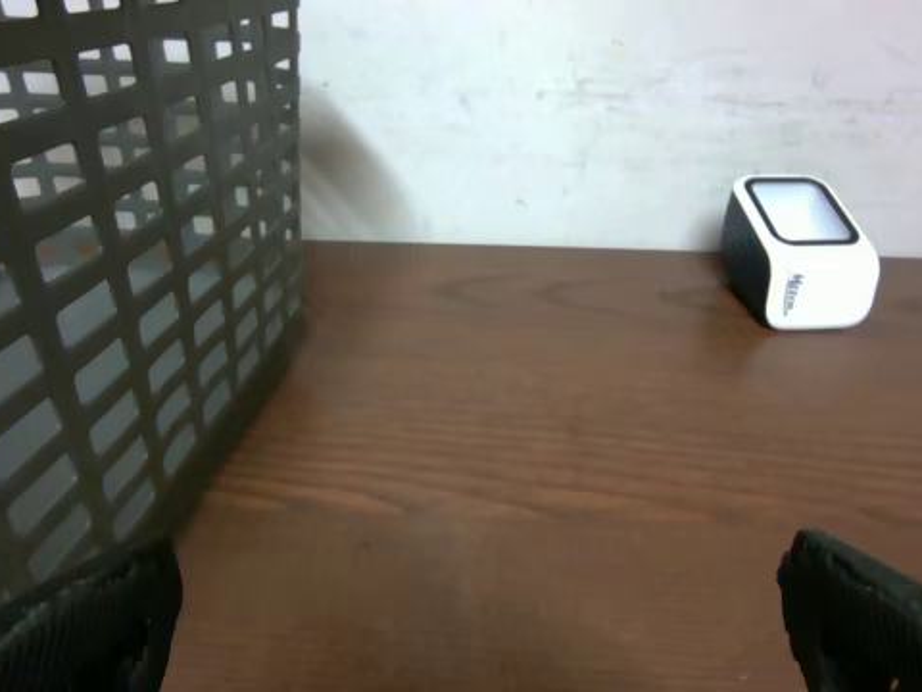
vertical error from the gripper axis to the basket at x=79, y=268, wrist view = up: 8 millimeters
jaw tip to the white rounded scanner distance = 443 millimeters
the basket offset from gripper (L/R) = left: 125 millimeters
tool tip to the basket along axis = 116 millimeters
